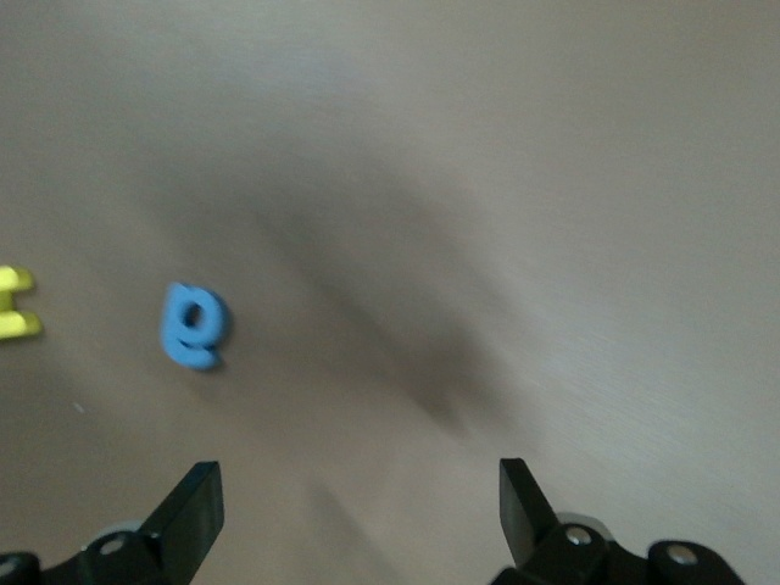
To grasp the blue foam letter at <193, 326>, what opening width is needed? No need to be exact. 3 cm
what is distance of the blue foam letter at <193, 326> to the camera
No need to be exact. 20 cm
